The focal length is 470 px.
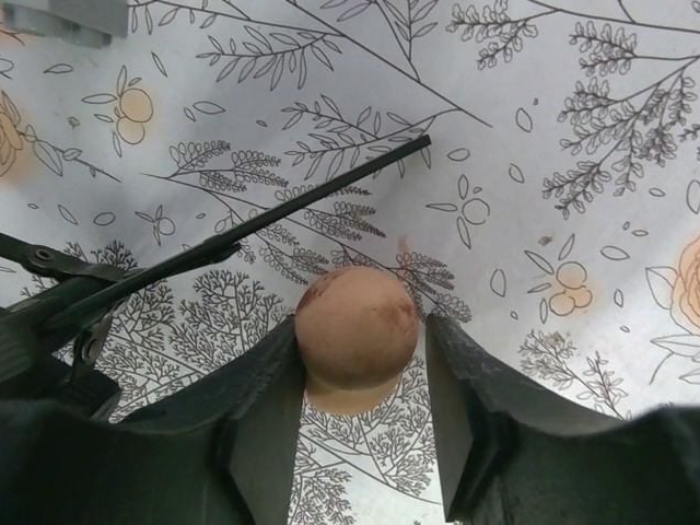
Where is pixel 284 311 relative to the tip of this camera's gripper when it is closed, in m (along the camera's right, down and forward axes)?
(-0.029, -0.004, 0.008)

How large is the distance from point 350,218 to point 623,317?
0.305 feet

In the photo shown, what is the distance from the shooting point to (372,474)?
17.0 centimetres

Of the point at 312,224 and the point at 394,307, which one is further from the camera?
the point at 312,224

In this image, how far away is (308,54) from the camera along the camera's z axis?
135 mm

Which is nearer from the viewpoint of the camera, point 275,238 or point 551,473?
point 551,473

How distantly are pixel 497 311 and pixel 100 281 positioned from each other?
0.113m

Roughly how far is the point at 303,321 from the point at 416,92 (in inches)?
2.84

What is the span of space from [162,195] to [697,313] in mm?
173

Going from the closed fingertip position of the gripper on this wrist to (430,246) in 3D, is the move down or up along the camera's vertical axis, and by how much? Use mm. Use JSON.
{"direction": "up", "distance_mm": 25}

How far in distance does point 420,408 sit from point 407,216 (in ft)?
0.220

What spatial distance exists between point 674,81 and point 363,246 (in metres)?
0.100

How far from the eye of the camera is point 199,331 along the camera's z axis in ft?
0.531

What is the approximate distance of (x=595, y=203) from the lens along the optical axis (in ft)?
0.448

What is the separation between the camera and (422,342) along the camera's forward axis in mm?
154

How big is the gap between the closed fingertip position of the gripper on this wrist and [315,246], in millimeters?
31

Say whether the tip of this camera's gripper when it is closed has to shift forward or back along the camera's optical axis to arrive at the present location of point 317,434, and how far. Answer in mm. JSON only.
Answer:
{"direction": "forward", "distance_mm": 19}

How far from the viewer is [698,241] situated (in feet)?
0.446

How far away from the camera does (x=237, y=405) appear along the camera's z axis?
7.8 cm

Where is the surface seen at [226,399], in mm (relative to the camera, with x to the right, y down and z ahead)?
(-21, 23, 81)

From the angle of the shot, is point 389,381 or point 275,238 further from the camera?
point 275,238

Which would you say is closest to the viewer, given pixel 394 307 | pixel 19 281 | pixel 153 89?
pixel 394 307

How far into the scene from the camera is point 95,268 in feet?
0.480

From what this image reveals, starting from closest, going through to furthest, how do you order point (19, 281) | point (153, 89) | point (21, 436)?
point (21, 436), point (153, 89), point (19, 281)

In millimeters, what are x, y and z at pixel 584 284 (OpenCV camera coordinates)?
(74, 7, 143)

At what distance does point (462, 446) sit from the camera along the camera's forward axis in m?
0.082

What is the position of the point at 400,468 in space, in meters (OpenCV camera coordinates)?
(0.019, 0.075, 0.168)
